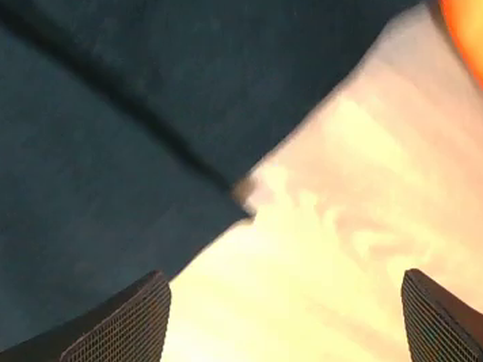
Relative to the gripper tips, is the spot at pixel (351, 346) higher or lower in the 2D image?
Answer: lower
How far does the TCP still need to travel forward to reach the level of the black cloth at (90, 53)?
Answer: ~7.9 cm
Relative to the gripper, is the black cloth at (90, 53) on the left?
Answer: yes
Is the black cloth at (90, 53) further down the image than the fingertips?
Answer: no
